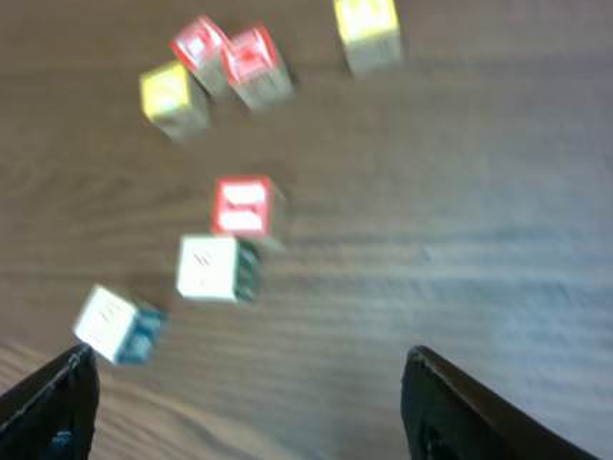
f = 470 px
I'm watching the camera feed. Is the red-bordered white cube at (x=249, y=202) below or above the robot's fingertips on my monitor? Above.
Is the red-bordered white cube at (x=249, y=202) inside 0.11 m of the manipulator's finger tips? Nope.
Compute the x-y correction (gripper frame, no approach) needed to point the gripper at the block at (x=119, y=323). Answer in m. Left: 0.068 m, down: 0.088 m.
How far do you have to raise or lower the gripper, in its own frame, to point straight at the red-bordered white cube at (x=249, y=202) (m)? Down: 0.027 m.
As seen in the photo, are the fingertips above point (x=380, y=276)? Nope.
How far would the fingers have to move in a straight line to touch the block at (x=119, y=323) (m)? 0.165 m.
